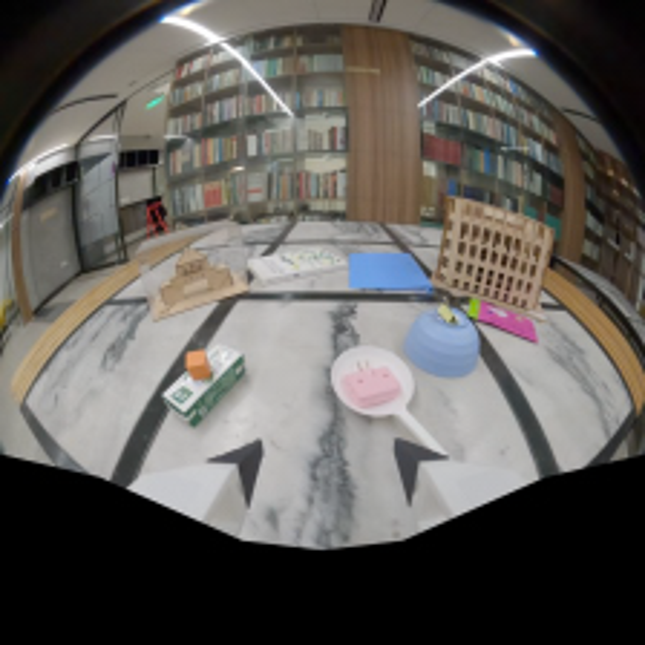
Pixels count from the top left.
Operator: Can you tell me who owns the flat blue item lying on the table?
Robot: No, I can't tell from a photo.
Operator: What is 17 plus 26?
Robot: 43.
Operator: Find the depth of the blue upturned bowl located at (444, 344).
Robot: 360 millimetres
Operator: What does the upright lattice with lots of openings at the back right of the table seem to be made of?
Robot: It looks like wood.
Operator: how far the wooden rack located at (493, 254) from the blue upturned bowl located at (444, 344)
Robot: 413 millimetres
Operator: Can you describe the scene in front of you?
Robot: I'm looking at a marble-patterned table with various things on it, including a green and white box, a blue dome-shaped object, a white pan-like dish with a handle, and some wooden structures. Behind the table are tall shelves full of books and a wooden panel. My two gripper fingers are visible at the bottom of the view.
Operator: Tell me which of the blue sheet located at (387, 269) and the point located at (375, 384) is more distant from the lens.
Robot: the blue sheet
